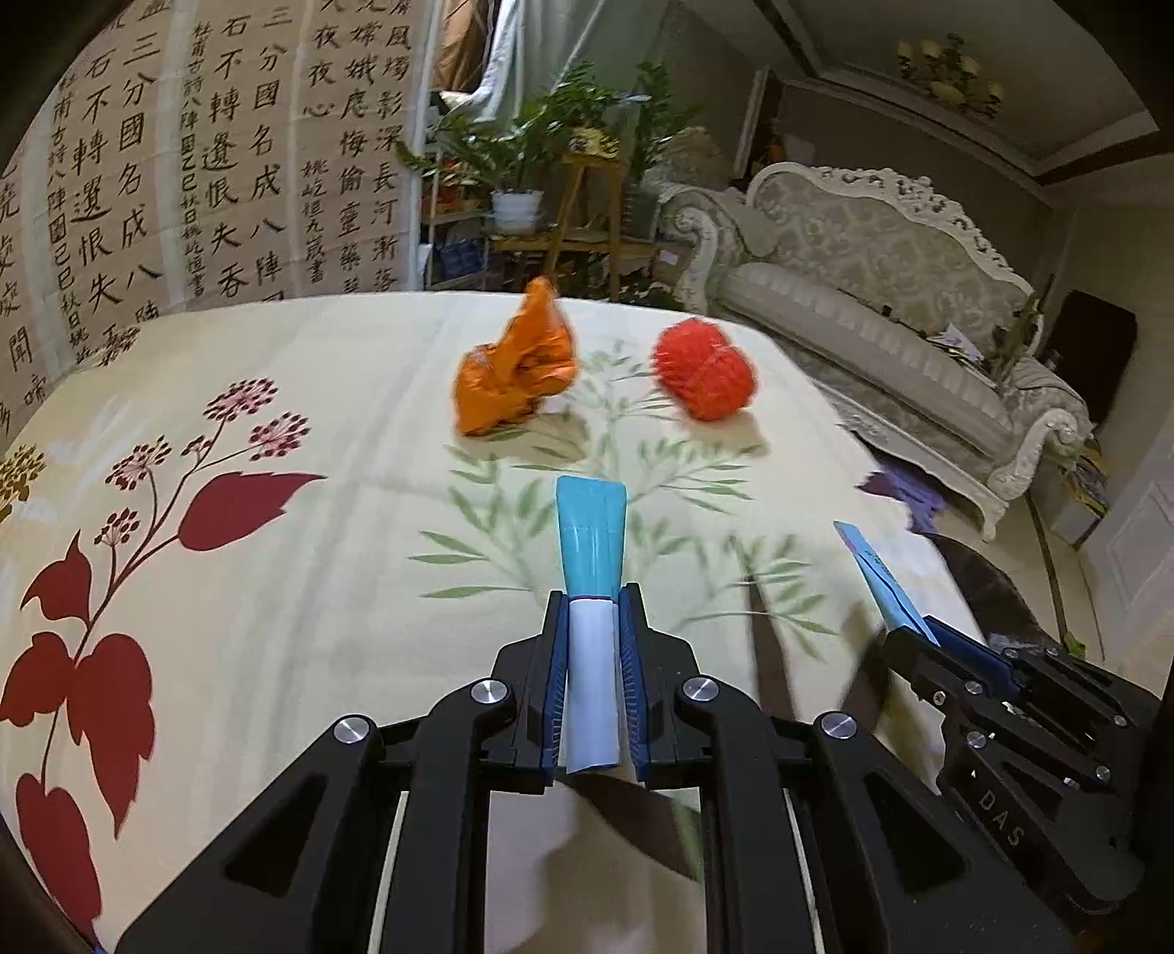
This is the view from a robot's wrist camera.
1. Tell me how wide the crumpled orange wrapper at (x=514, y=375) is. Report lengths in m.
~0.044 m
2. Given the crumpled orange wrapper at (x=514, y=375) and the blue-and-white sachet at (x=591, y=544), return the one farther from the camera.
the crumpled orange wrapper
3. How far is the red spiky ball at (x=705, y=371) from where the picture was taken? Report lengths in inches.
~10.4 in
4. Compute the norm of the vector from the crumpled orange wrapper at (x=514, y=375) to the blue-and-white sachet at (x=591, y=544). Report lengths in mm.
~137 mm
